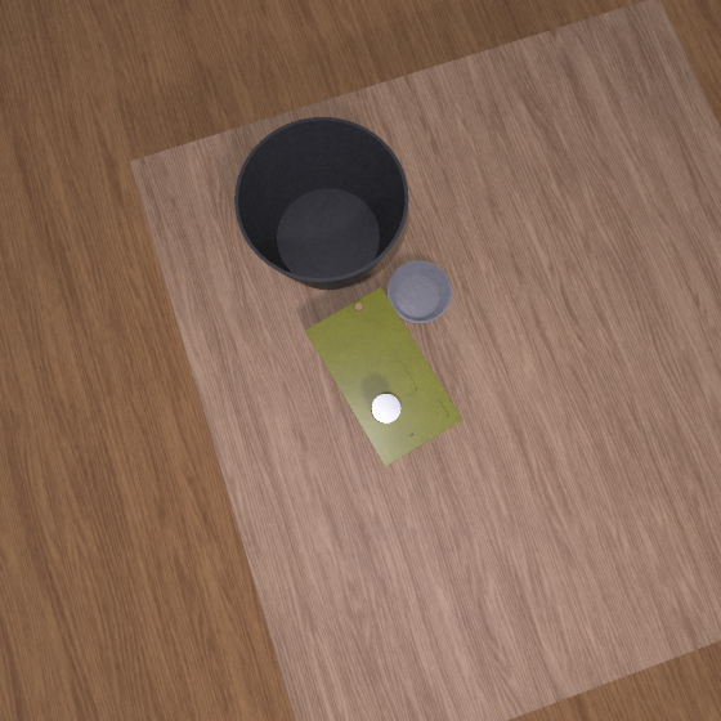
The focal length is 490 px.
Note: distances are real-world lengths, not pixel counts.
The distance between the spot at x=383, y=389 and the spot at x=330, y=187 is 33.1 centimetres.
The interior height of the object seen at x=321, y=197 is 13.1 centimetres.
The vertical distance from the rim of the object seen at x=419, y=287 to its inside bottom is 2.5 centimetres.
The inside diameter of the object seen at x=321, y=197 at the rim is 21.1 centimetres.
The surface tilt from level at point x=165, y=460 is 0 degrees.
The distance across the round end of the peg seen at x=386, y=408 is 3.6 centimetres.
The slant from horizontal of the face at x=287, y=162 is 78 degrees.
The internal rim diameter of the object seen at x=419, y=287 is 8.7 centimetres.
